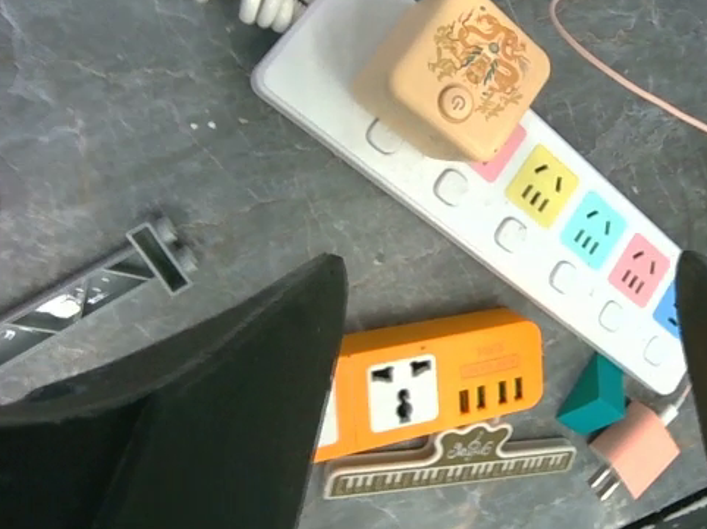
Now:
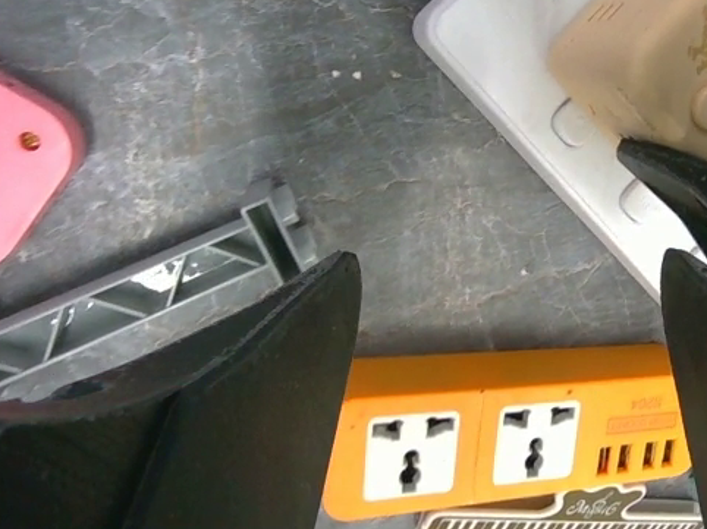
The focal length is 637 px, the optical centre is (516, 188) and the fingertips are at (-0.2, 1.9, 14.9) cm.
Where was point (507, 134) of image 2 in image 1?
[337, 152]
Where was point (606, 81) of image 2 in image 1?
[387, 97]
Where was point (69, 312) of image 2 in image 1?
out of view
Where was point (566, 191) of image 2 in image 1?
[394, 191]
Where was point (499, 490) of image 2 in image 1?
[378, 436]
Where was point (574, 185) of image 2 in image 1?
[397, 185]
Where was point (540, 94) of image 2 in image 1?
[354, 118]
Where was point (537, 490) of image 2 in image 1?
[411, 433]
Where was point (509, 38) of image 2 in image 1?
[322, 80]
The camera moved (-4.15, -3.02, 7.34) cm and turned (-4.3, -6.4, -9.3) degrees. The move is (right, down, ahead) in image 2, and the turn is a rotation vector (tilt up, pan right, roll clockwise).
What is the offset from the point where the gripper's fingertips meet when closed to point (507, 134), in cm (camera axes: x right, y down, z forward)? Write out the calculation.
Same point in image 1: (337, 152)
Lens distortion: small
With the camera's turn undone = (337, 152) rotated by (4.3, 6.4, 9.3) degrees = (422, 83)
Parallax in x = 422 - 507 = -85 px
Pixels from centre = 422 - 516 = -94 px
Depth = (focal length * move right - pixels from centre * move ahead) / parallax = (637 * (-4.15) - (-94) * 7.34) / (-85) = (-2643.55 - (-689.96)) / (-85) = -1953.59 / (-85) = 23.0 cm
Right of the camera = (x - centre x) * depth / focal length = (507 - 516) * 23.0 / 637 = -0.3 cm
Down from the camera = (y - centre y) * depth / focal length = (134 - 188) * 23.0 / 637 = -1.9 cm
From the fingertips = (right, down, depth) - fingertips = (-0.3, -1.9, 23.0) - (-0.2, 1.9, 14.9) = (-0.1, -3.8, 8.1) cm
Between the fingers? no
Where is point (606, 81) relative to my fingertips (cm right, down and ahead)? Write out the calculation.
Same point in image 1: (387, 97)
Lens distortion: small
With the camera's turn undone = (387, 97) rotated by (4.3, 6.4, 9.3) degrees = (478, 35)
Parallax in x = 478 - 606 = -128 px
Pixels from centre = 478 - 516 = -38 px
Depth = (focal length * move right - pixels from centre * move ahead) / parallax = (637 * (-4.15) - (-38) * 7.34) / (-128) = (-2643.55 - (-278.92)) / (-128) = -2364.63 / (-128) = 18.5 cm
Right of the camera = (x - centre x) * depth / focal length = (606 - 516) * 18.5 / 637 = 2.6 cm
Down from the camera = (y - centre y) * depth / focal length = (81 - 188) * 18.5 / 637 = -3.1 cm
From the fingertips = (right, down, depth) - fingertips = (2.6, -3.1, 18.5) - (-0.2, 1.9, 14.9) = (2.8, -5.0, 3.6) cm
Between the fingers? no
